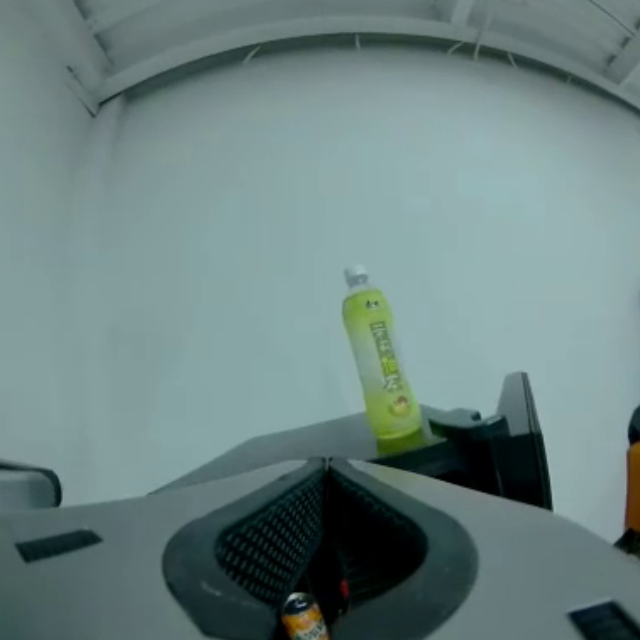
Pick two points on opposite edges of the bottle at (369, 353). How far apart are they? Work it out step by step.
True size ~ 5.2 cm
Endpoints: (354, 357), (396, 347)
Size in the image = sqrt((396 - 354)**2 + (357 - 347)**2) = 43 px
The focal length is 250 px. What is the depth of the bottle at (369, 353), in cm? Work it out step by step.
Depth = focal length * true size / size in the image = 250 * 5.2 / 43 = 30.2 cm
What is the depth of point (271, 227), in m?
0.72
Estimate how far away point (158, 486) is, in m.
0.57
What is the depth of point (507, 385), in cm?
38.3
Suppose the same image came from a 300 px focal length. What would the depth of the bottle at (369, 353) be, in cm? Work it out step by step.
Depth = focal length * true size / size in the image = 300 * 5.2 / 43 = 36.3 cm
